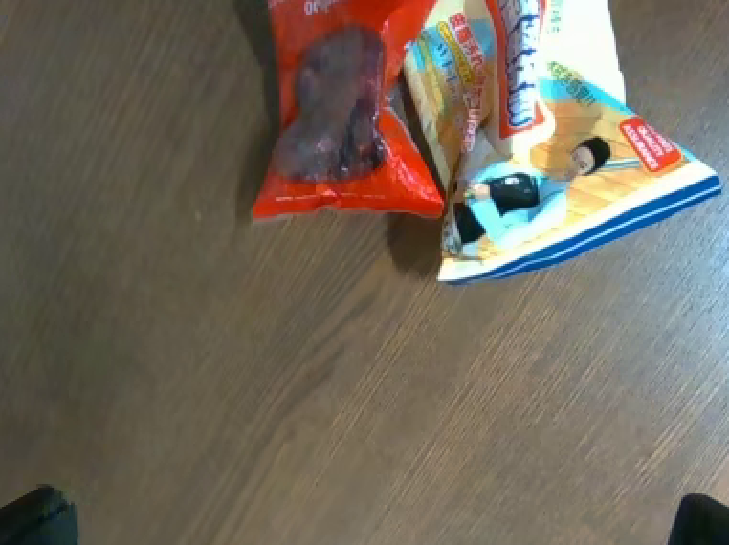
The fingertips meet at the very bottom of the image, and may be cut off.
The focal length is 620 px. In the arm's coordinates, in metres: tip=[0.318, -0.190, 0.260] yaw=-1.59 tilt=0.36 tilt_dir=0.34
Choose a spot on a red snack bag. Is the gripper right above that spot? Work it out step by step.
Red snack bag: pixel (351, 2)
Where the gripper would land: (433, 314)
Gap right in the picture ≈ -0.039 m
Gap up in the picture ≈ 0.153 m
Picture right, in the arm's axes = (cos(yaw), sin(yaw)) = (cos(-1.59), sin(-1.59)) = (-0.019, -1.000)
Picture up, in the arm's axes = (-sin(yaw), cos(yaw)) = (1.000, -0.019)
Move = gap right * picture right + gap up * picture up = -0.039 * (-0.019, -1.000) + 0.153 * (1.000, -0.019) = (0.154, 0.036) m
New position = tip + move = (0.318, -0.190) + (0.154, 0.036) = (0.472, -0.154) m
Distance to move = sqrt(0.154^2 + 0.036^2) = 0.158 m
Lined up (within 0.02 m)? 0.158 >= 0.02, so no
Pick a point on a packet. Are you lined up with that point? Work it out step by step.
Packet: pixel (563, 174)
Where the gripper would land: (433, 314)
Gap right in the picture ≈ 0.062 m
Gap up in the picture ≈ 0.074 m
Picture right, in the arm's axes = (cos(yaw), sin(yaw)) = (cos(-1.59), sin(-1.59)) = (-0.019, -1.000)
Picture up, in the arm's axes = (-sin(yaw), cos(yaw)) = (1.000, -0.019)
Move = gap right * picture right + gap up * picture up = 0.062 * (-0.019, -1.000) + 0.074 * (1.000, -0.019) = (0.073, -0.063) m
New position = tip + move = (0.318, -0.190) + (0.073, -0.063) = (0.391, -0.253) m
Distance to move = sqrt(0.073^2 + (-0.063)^2) = 0.096 m
Lined up (within 0.02 m)? 0.096 >= 0.02, so no
